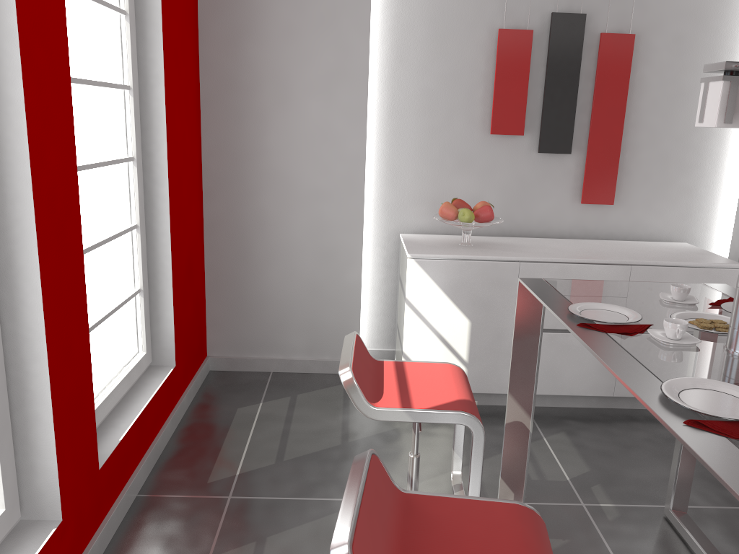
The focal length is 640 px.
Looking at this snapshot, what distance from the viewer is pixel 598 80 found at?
3.79 meters

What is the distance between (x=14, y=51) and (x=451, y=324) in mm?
2421

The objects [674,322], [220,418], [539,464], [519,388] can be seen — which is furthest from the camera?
[220,418]

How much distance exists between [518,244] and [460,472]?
1.78 m

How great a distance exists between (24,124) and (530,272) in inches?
98.3

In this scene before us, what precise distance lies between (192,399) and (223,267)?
2.64 ft

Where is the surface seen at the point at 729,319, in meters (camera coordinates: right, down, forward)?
(1.09, 0.13, 1.94)

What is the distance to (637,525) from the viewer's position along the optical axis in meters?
2.60

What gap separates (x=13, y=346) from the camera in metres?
1.88

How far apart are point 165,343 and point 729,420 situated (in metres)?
2.64

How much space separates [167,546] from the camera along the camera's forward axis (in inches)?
93.4

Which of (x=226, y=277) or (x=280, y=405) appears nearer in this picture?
(x=280, y=405)

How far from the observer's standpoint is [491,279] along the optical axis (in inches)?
135

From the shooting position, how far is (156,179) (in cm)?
305

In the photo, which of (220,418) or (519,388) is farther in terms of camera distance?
(220,418)

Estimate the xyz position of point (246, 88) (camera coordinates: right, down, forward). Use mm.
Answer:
(-696, -1068, 3620)

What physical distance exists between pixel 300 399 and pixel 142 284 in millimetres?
1119

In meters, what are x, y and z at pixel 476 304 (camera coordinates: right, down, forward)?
(0.58, 0.15, 3.46)

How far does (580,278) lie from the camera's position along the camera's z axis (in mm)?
3435

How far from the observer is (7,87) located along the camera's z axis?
1.70 m

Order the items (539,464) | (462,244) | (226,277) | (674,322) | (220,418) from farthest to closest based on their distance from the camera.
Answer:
(226,277), (462,244), (220,418), (539,464), (674,322)

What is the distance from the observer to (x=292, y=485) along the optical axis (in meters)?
2.80

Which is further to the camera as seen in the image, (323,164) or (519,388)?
(323,164)
